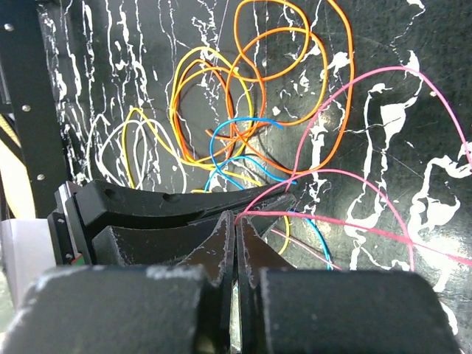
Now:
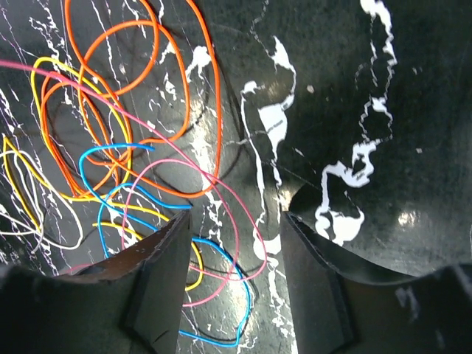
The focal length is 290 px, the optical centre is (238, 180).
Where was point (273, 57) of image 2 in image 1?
[405, 66]
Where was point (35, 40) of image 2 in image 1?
[191, 34]
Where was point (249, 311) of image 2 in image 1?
hidden
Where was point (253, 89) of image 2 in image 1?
[380, 90]
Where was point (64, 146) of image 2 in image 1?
[186, 121]
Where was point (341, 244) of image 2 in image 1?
[432, 228]
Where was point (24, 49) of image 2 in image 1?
[178, 40]
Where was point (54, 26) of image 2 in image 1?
[213, 25]
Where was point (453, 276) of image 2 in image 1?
on the gripper
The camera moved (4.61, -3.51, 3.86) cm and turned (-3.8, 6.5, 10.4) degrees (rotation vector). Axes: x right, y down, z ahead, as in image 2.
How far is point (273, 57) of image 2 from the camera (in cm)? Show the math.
In image 1: (405, 66)
Lens distortion: small
With the camera's turn undone = (405, 66) rotated by (3.8, -6.5, -10.4) degrees = (344, 25)
Parallax in x = 344 − 273 = 71 px
Pixels from centre = 344 − 238 = 106 px
Depth = (focal length × move right − pixels from centre × move ahead) ÷ parallax = (290 × 4.61 − 106 × 3.86) ÷ 71 = (1336.9 − 409.16) ÷ 71 = 927.74 ÷ 71 = 13.1 cm
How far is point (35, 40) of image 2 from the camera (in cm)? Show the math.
In image 1: (191, 34)
Lens distortion: small
With the camera's turn undone = (191, 34) rotated by (3.8, -6.5, -10.4) degrees = (125, 19)
Parallax in x = 125 − 35 = 90 px
Pixels from centre = 125 − 238 = -113 px
Depth = (focal length × move right − pixels from centre × move ahead) ÷ parallax = (290 × 4.61 − (-113) × 3.86) ÷ 90 = (1336.9 − (-436.18)) ÷ 90 = 1773.08 ÷ 90 = 19.7 cm
